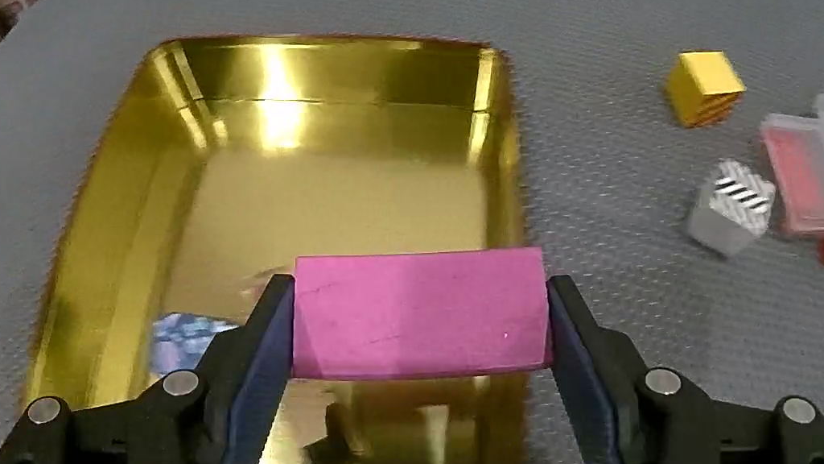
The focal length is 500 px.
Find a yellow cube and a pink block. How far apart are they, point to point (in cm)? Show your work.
Yellow cube: at (705, 88), depth ≈ 23.3 cm
Pink block: at (463, 313), depth ≈ 11.3 cm
Gap across the image ≈ 15.9 cm
Depth gap = 23.3 - 11.3 = 12.0 cm
Total distance = √(gap across the image² + depth gap²) = √(15.9² + 12.0²) = 19.9 cm
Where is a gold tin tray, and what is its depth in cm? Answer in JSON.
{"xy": [240, 157], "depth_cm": 24.6}
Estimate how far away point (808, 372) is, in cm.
17.3
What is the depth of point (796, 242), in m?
0.21
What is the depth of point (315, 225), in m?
0.23
